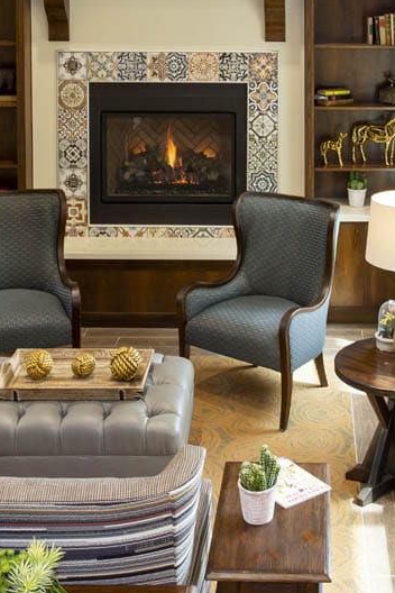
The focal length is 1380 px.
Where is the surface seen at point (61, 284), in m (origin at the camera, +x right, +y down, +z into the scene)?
(-0.75, -0.06, 7.57)

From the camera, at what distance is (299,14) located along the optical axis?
8.65 metres

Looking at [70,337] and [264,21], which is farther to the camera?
[264,21]

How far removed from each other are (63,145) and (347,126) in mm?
1827

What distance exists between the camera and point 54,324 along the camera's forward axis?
7109 mm

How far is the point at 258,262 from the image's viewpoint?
24.8 ft

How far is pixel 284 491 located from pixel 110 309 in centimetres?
440

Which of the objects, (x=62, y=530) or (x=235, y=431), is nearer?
(x=62, y=530)

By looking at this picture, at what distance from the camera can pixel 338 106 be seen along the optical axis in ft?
28.0

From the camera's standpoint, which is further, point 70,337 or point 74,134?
point 74,134

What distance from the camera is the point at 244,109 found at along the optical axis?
8750 mm

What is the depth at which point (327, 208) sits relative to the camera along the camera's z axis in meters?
7.31

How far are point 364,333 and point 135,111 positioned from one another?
2010 millimetres

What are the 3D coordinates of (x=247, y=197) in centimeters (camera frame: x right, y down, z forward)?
(28, -55, 768)

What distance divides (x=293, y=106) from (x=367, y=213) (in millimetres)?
833

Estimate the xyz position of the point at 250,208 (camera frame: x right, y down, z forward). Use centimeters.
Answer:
(29, -49, 764)

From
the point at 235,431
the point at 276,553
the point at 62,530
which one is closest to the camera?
the point at 62,530

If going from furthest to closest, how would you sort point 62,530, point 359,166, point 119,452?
point 359,166, point 119,452, point 62,530

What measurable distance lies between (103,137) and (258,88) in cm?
104

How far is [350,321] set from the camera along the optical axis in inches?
344

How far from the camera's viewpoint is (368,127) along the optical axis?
28.5ft

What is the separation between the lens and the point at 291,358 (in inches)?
272

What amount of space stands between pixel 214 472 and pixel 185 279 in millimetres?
2495
